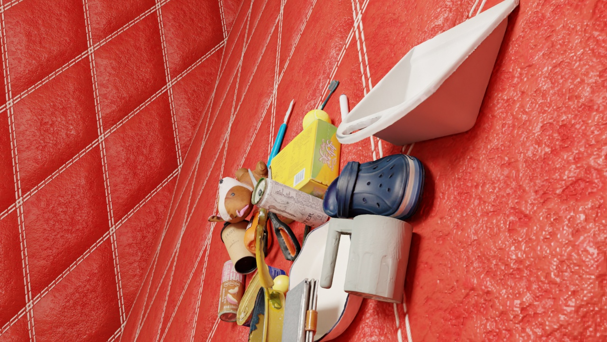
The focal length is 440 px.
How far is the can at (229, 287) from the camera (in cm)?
108.3
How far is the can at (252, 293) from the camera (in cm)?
92.4
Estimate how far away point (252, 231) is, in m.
1.048
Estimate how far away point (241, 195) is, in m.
1.055
